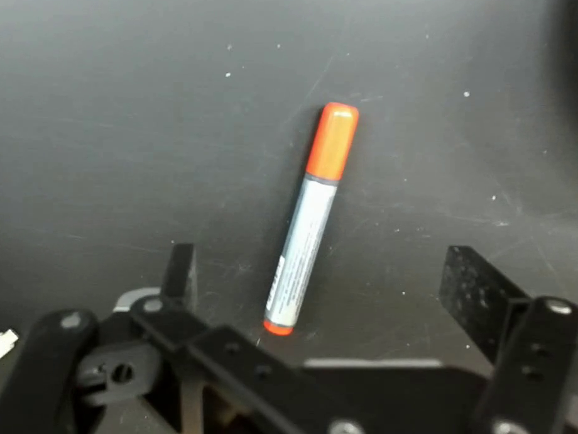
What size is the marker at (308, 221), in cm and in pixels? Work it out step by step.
True span ≈ 13.0 cm
Endpoints: (276, 334), (343, 104)
Apparent span = √((343 - 276)² + (334 - 104)²) = 240 px
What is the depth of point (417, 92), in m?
0.23
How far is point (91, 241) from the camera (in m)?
0.26
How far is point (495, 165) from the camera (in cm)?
24.6
